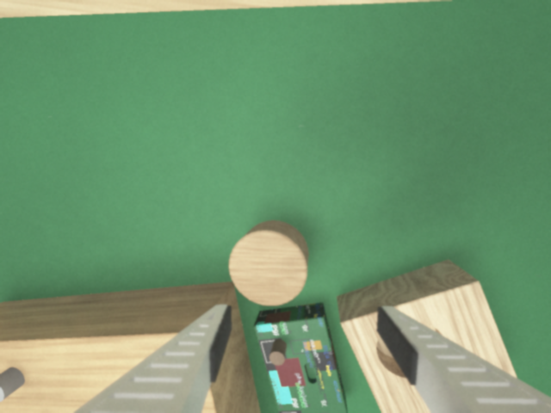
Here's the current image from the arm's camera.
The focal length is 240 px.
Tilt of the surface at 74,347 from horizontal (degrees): 0
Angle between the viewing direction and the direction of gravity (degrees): 14
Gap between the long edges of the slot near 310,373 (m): 0.006
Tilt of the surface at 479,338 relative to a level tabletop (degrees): 0
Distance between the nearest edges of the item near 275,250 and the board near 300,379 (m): 0.017
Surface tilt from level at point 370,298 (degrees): 90
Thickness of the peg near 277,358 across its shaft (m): 0.009
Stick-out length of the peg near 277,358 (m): 0.011
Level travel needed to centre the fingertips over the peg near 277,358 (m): 0.057
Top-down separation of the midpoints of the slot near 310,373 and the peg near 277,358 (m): 0.026
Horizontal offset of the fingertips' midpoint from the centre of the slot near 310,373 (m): 0.072
